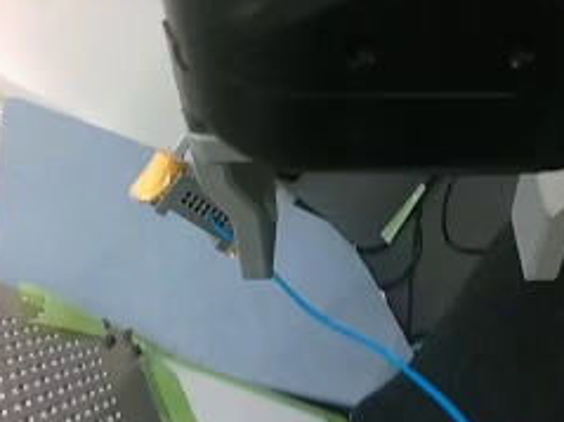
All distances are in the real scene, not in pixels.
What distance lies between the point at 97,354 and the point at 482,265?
0.498 meters

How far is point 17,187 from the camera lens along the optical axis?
936mm

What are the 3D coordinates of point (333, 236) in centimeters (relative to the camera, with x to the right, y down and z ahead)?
(9.7, 4.9, 134.0)

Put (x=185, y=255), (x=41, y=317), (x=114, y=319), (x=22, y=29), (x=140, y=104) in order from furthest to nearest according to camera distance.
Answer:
(x=140, y=104), (x=22, y=29), (x=185, y=255), (x=114, y=319), (x=41, y=317)

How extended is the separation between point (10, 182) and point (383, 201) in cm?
65.7

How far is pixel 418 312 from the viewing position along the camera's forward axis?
1.192m

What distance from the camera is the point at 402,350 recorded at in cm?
113.5

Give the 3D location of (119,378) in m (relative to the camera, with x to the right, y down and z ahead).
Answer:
(-0.147, 0.153, 0.666)

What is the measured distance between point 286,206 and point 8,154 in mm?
509

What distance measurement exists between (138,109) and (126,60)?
0.087 metres

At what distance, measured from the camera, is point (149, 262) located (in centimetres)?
94.8

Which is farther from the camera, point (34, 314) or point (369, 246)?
point (369, 246)

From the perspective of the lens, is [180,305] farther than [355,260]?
No

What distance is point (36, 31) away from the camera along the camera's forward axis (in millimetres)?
1231

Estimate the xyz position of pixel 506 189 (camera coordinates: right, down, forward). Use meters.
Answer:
(0.370, -0.035, 1.158)

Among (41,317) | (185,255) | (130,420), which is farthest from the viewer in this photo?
(185,255)

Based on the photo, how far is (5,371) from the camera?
0.570 meters

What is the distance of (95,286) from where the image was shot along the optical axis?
85.3 centimetres

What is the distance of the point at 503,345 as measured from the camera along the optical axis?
80.5 cm

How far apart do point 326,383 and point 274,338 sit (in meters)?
0.092

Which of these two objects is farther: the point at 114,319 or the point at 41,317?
the point at 114,319

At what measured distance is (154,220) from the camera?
3.396 feet

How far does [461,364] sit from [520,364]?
83mm
